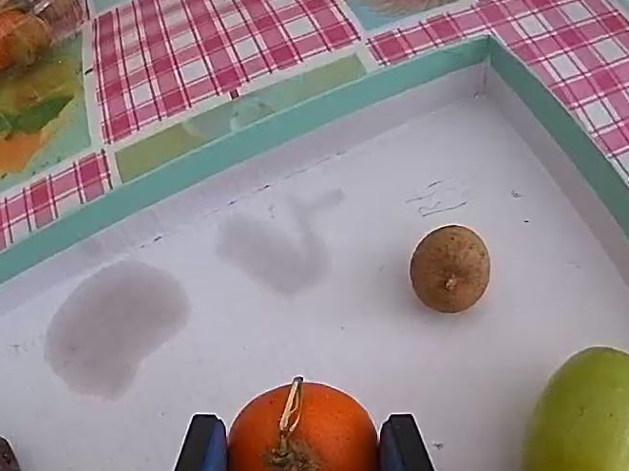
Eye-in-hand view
Prompt: When passing the dark brown fruit seen at [449, 266] over to the green fruit seen at [592, 442], does the object travel leftward in the photo?
Response: No.

Prompt: Reading the picture as a north-up map, is the green fruit seen at [592, 442] further south than the dark brown fruit seen at [449, 266]?
Response: Yes.

Prompt: Is the dark brown fruit seen at [449, 266] closer to the image's right edge than to its left edge?
Response: Yes.

